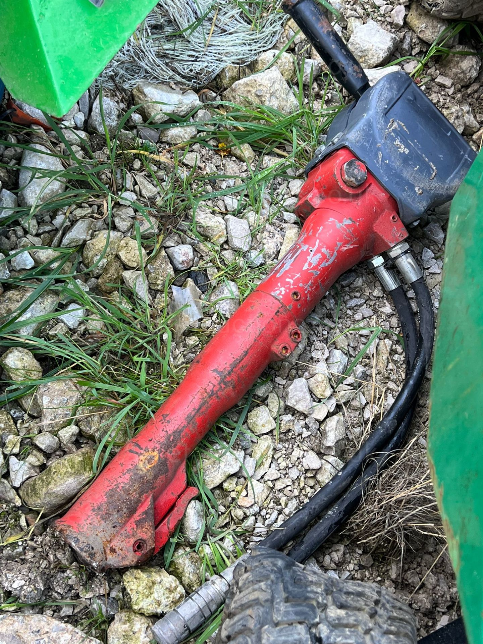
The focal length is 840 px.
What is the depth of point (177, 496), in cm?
96.7
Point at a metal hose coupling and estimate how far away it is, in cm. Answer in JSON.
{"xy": [405, 262], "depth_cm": 103.7}
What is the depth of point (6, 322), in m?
1.00
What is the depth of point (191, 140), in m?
1.15
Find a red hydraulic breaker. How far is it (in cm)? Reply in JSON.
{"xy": [233, 367], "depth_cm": 96.7}
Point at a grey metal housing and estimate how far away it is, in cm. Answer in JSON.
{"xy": [402, 145], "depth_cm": 100.8}
